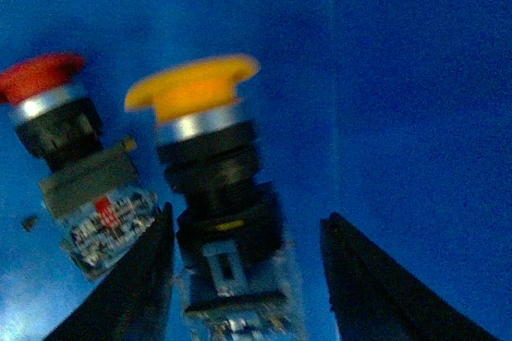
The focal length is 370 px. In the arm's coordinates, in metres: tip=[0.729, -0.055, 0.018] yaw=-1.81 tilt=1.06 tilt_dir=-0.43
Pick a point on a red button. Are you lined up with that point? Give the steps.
Red button: at (60, 148)
Where the gripper would land if lowered straight down: (245, 224)
Offset right in the picture ≈ -0.053 m
Offset up in the picture ≈ 0.027 m
Picture right, in the arm's axes = (cos(yaw), sin(yaw)) = (cos(-1.81), sin(-1.81)) = (-0.237, -0.972)
Picture up, in the arm's axes = (-sin(yaw), cos(yaw)) = (0.972, -0.237)
Move = offset right × picture right + offset up × picture up = -0.053 × (-0.237, -0.972) + 0.027 × (0.972, -0.237) = (0.039, 0.045) m
Goal = tip + move = (0.729, -0.055) + (0.039, 0.045) = (0.768, -0.010) m
Length of the move = √(0.039² + 0.045²) = 0.060 m
Lined up (within 0.02 m)? 0.060 ≥ 0.02, so no
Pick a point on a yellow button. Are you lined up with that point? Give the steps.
Yellow button: at (202, 176)
Where the gripper would land if lowered straight down: (245, 224)
Offset right in the picture ≈ -0.014 m
Offset up in the picture ≈ 0.010 m
Picture right, in the arm's axes = (cos(yaw), sin(yaw)) = (cos(-1.81), sin(-1.81)) = (-0.237, -0.972)
Picture up, in the arm's axes = (-sin(yaw), cos(yaw)) = (0.972, -0.237)
Move = offset right × picture right + offset up × picture up = -0.014 × (-0.237, -0.972) + 0.010 × (0.972, -0.237) = (0.013, 0.011) m
Goal = tip + move = (0.729, -0.055) + (0.013, 0.011) = (0.742, -0.044) m
Length of the move = √(0.013² + 0.011²) = 0.017 m
Lined up (within 0.02 m)? 0.017 < 0.02, so yes
